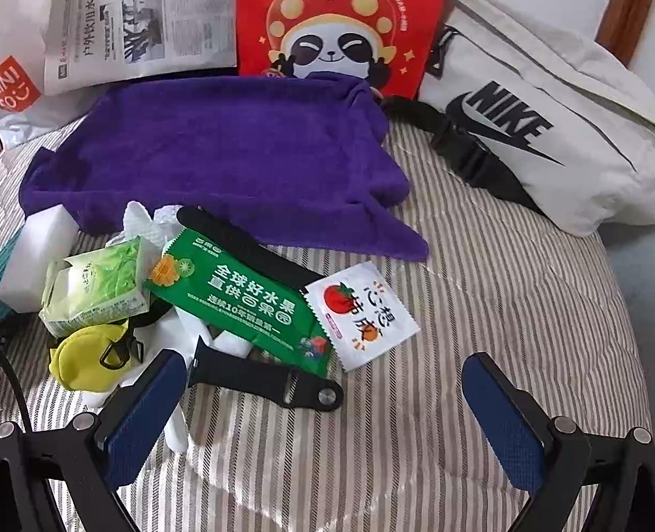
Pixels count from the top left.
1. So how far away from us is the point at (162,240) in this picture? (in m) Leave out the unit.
0.191
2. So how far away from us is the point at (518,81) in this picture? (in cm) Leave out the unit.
25.3
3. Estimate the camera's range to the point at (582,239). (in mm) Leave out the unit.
297
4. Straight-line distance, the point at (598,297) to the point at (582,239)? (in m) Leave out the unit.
0.080
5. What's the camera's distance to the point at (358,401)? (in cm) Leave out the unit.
19.1
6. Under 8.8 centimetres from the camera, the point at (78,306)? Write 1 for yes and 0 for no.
0
